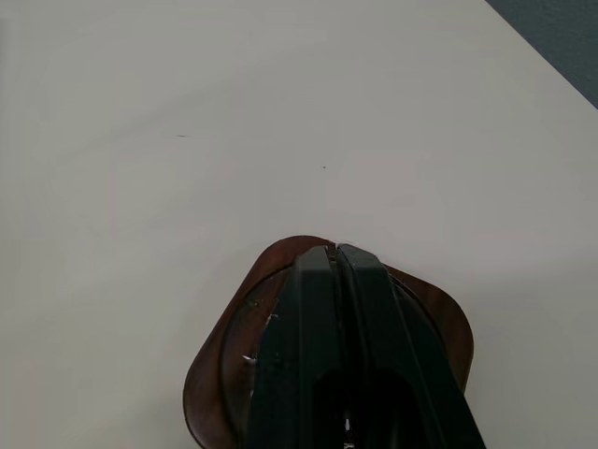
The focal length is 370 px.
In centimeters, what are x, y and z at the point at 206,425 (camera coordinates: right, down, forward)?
(-2.5, 5.7, 10.3)

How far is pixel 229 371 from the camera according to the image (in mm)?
109

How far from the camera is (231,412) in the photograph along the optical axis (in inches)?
4.10

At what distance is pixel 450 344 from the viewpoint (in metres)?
0.11

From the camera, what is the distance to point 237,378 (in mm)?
108

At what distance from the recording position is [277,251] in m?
0.13

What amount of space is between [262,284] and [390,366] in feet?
0.21

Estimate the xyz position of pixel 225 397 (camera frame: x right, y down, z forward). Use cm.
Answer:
(-2.0, 5.0, 10.6)

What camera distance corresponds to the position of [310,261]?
0.08 meters

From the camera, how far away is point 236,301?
116 millimetres

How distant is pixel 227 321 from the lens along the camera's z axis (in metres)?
0.11

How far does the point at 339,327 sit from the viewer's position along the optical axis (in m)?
0.07

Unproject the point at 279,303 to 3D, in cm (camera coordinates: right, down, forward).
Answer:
(-0.3, 1.6, 7.4)
